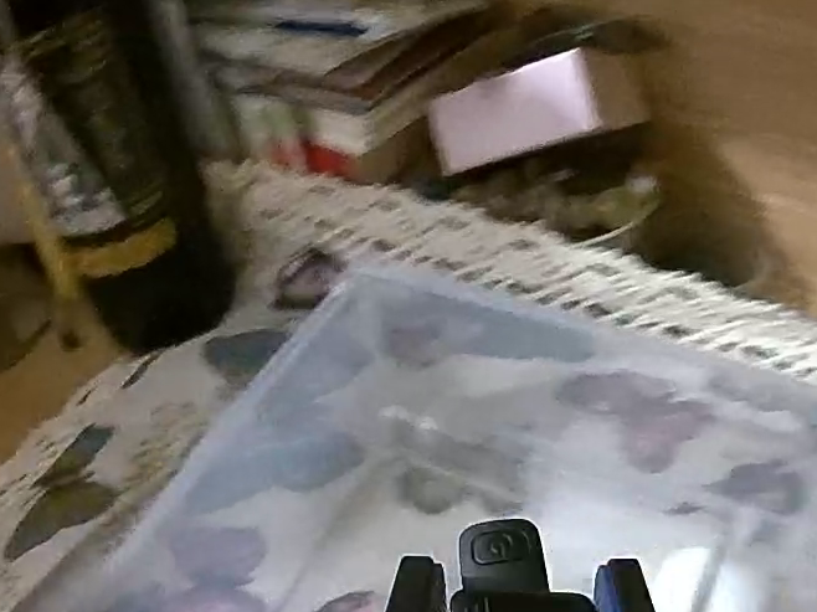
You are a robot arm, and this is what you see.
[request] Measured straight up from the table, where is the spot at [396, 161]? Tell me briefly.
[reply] It's 0.050 m up.
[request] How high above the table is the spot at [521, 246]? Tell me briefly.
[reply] It's 0.036 m up.
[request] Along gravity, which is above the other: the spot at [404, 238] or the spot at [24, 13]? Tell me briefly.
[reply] It's the spot at [24, 13].
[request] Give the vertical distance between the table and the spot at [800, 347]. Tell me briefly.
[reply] It's 0.016 m up.
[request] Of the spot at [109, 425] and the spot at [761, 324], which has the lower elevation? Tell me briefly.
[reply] The spot at [109, 425] is lower.
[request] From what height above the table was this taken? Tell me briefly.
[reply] It's 0.217 m up.
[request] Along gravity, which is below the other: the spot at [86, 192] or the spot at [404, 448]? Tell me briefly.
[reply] The spot at [404, 448] is lower.
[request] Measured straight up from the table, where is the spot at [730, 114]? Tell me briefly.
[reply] It's 0.056 m up.
